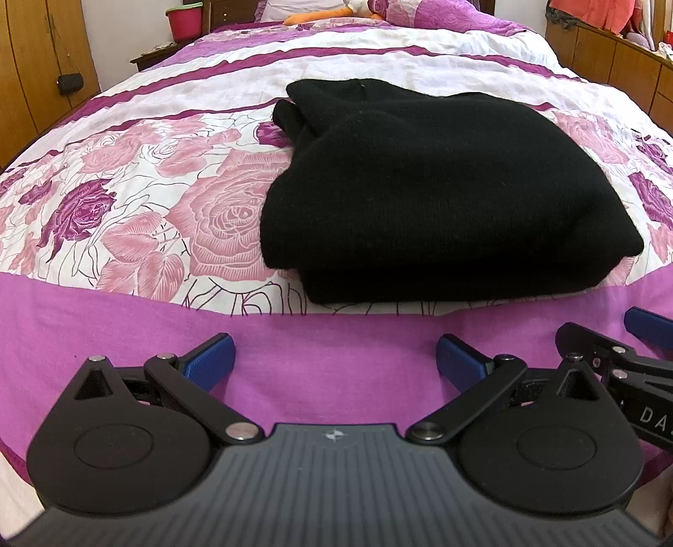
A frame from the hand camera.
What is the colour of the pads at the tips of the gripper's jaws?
Dark blue
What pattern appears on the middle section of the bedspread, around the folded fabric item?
A floral pattern of roses and leaves
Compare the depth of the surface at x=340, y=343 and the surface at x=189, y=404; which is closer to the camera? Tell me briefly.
Going with the surface at x=189, y=404.
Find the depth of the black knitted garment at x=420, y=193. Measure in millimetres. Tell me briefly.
The camera is 127 mm from the black knitted garment at x=420, y=193.
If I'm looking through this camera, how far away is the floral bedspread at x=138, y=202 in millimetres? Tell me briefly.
205 mm or so.
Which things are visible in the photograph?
A folded black garment lies on a bed with a patterned bedspread, with a gripper in front and wooden furniture, a pillow and a red container in the background.
